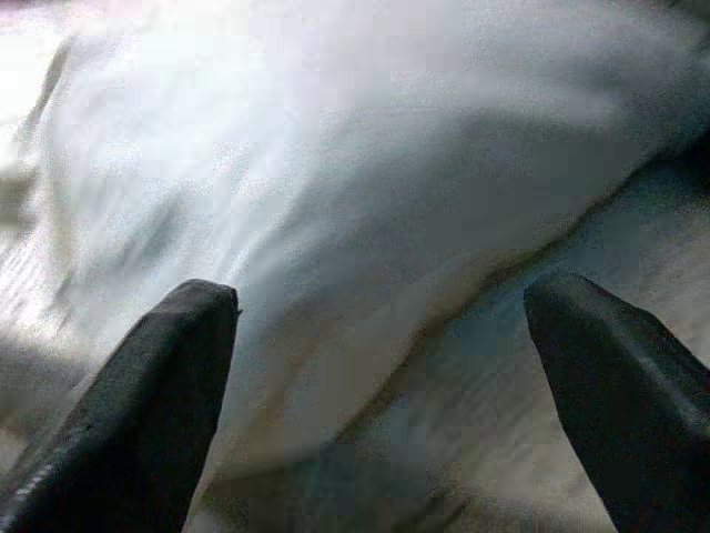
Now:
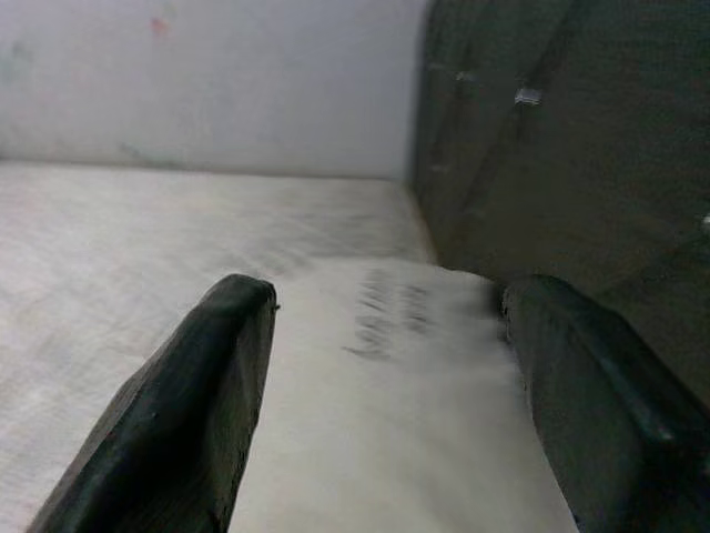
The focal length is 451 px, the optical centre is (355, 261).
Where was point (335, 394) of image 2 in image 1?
out of view
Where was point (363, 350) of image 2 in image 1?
out of view
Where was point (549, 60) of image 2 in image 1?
out of view
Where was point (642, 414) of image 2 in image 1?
on the gripper
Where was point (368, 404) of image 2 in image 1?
out of view
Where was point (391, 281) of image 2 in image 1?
out of view
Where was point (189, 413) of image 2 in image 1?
on the gripper
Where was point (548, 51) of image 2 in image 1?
out of view
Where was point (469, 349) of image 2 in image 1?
out of view
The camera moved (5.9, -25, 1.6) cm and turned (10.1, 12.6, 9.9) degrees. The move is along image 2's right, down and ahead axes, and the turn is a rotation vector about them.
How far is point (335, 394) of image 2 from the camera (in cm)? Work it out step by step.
Match in image 1: out of view, so can't triangulate
Estimated depth ≈ 33.1 cm
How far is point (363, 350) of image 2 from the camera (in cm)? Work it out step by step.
Match in image 1: out of view, so can't triangulate
Estimated depth ≈ 37.2 cm
